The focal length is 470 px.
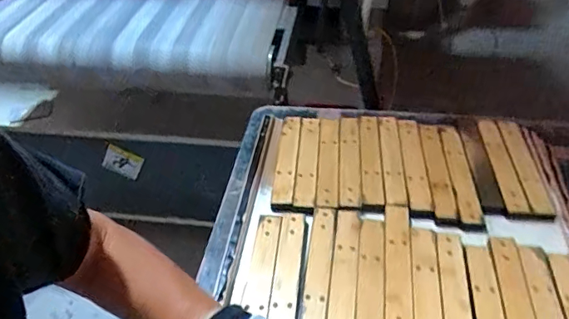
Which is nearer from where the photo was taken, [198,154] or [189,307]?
[189,307]

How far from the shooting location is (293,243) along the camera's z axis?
56.6cm

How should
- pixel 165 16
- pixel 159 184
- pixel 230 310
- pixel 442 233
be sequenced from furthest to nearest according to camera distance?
1. pixel 159 184
2. pixel 165 16
3. pixel 442 233
4. pixel 230 310

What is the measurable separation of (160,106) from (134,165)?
281 millimetres

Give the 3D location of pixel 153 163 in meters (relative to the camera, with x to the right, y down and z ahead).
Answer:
(-0.450, 0.013, 1.600)

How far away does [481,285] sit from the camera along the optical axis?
50.0 centimetres

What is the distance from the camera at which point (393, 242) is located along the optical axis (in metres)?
0.549

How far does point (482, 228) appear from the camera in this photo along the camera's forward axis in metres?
0.564

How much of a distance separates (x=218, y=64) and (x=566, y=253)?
37.08 inches

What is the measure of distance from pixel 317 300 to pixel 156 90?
3.559 feet

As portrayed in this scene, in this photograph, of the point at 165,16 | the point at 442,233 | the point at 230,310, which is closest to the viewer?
the point at 230,310

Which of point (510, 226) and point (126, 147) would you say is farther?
point (126, 147)

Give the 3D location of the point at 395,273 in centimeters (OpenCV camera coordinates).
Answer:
(12.3, 12.7, 51.7)

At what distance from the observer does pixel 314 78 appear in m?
1.550

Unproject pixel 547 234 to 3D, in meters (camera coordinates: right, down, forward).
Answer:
(0.310, 0.089, 0.548)

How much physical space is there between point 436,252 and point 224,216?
34.5cm

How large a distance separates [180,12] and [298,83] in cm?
46.2

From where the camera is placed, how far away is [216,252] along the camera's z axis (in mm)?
706

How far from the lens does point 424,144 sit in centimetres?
69.8

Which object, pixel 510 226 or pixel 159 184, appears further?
pixel 159 184

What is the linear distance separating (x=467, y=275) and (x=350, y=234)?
0.450 feet

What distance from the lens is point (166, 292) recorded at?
428mm

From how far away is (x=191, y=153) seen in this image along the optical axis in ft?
4.982
